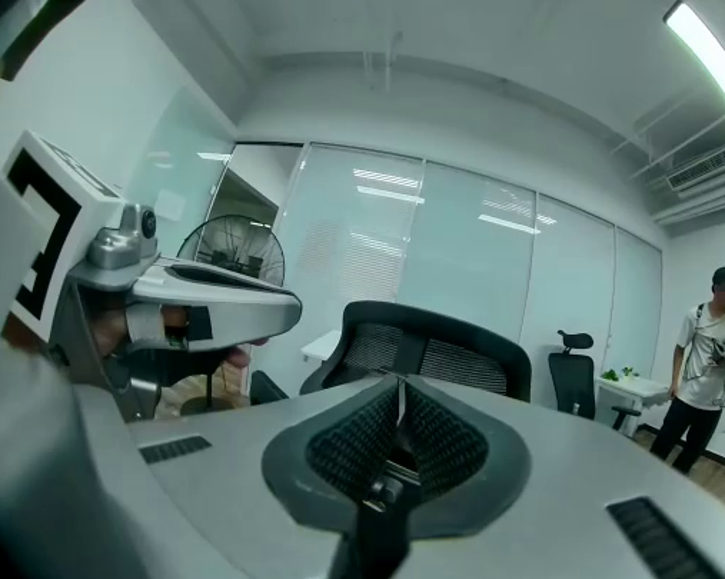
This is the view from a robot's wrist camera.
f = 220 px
Q: What's the camera's distance to the point at [225, 170]?
A: About 1.94 m.
Q: Between the point at [494, 378] and the point at [555, 140], how much farther out is the latter?
A: About 1.10 m.
Q: What distance is the point at [498, 162] from the camera at?
A: About 1.45 m.
Q: what is distance of the point at [568, 190] to the camera
A: About 1.32 m.
